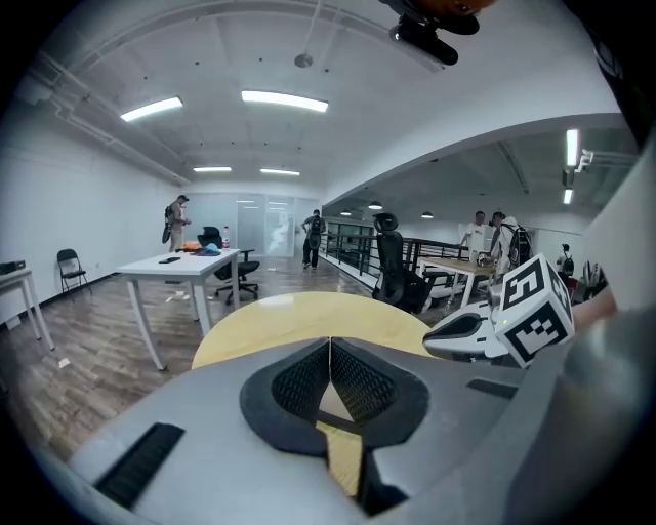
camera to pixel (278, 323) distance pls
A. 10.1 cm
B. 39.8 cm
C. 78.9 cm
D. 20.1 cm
B
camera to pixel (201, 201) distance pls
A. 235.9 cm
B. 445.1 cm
B
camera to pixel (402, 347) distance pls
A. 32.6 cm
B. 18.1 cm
A
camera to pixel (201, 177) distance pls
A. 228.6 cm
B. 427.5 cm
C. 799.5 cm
B
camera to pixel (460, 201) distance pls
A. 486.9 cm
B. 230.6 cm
A
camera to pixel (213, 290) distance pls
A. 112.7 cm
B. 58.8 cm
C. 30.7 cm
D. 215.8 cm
D
